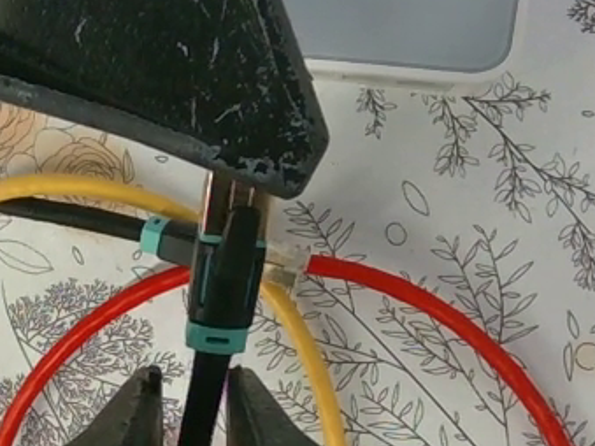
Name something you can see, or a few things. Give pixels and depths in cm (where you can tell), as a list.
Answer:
- black cable [209, 367]
- plug [227, 281]: 12.9 cm

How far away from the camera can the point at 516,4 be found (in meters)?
0.200

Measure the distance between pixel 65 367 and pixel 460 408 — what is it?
119 millimetres

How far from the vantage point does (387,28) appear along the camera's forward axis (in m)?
0.201

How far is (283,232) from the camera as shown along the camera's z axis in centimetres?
22.4

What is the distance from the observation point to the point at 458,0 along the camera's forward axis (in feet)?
0.657

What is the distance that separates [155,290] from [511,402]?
106mm

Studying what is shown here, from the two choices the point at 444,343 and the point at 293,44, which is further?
the point at 444,343

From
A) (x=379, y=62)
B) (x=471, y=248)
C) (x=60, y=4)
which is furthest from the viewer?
(x=471, y=248)

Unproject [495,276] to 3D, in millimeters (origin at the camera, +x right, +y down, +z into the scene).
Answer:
(55, 16, 221)

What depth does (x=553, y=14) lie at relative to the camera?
0.221 metres

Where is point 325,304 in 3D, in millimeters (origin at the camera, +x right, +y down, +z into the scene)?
(8, 24, 223)

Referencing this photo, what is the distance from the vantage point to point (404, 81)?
20.7cm

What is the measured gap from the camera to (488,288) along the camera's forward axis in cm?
22.1

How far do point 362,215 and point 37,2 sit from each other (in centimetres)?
13.7

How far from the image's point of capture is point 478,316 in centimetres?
22.1

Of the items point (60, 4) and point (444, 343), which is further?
point (444, 343)

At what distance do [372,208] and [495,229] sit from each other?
34mm
